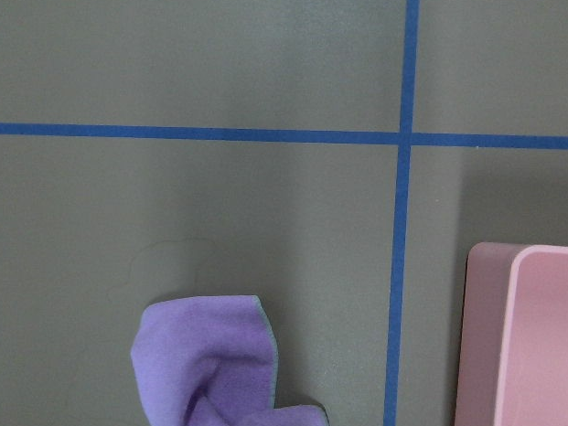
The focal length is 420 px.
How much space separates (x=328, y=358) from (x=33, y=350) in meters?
0.27

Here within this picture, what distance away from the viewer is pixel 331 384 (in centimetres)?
35.6

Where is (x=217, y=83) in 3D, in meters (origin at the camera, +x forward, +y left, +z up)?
(0.354, 0.056, 0.109)

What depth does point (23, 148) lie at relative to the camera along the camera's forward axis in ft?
1.22

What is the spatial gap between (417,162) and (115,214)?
0.26 m

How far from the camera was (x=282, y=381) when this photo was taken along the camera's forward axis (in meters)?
0.36

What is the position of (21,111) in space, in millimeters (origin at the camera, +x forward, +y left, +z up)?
(372, 232, 90)

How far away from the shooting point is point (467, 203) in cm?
33.8

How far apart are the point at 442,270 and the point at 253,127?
0.634 feet

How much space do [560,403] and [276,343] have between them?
23.0 cm

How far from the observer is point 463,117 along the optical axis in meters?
0.34

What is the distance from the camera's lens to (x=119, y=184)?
366mm

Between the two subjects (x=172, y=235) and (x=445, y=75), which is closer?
(x=445, y=75)

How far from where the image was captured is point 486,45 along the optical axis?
1.091 ft

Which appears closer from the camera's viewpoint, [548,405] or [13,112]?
[548,405]

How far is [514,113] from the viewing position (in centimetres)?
33.2

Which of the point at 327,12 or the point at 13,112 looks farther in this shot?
the point at 13,112

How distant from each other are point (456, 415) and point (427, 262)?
0.12 m

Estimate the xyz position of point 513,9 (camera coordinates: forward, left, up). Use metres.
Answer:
(0.329, -0.179, 0.159)

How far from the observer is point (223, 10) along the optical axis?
1.152 ft

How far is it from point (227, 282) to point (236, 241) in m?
0.04
